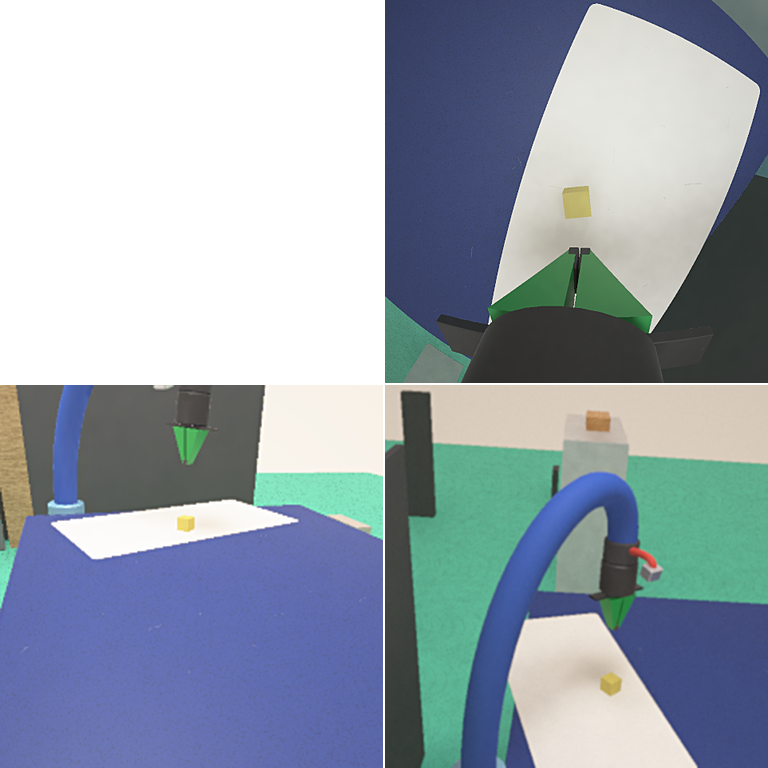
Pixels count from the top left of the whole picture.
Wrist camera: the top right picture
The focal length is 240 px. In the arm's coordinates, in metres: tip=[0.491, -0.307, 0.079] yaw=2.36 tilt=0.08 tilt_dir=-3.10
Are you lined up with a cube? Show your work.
Cube: at (577, 201)
Where the gripper would land: (581, 210)
Error right in the image ≈ -0.005 m
Error up in the image ≈ 0.009 m
Image right, in the arm's axes = (cos(yaw), sin(yaw)) = (cos(2.36), sin(2.36)) = (-0.710, 0.704)
Image up, in the arm's axes = (-sin(yaw), cos(yaw)) = (-0.704, -0.710)
Move = error right × image right + error up × image up = -0.005 × (-0.710, 0.704) + 0.009 × (-0.704, -0.710) = (-0.003, -0.010) m
New position = tip + move = (0.491, -0.307) + (-0.003, -0.010) = (0.488, -0.317) m
Length of the move = √((-0.003)² + (-0.010)²) = 0.010 m
Lined up (within 0.02 m)? 0.010 < 0.02, so yes
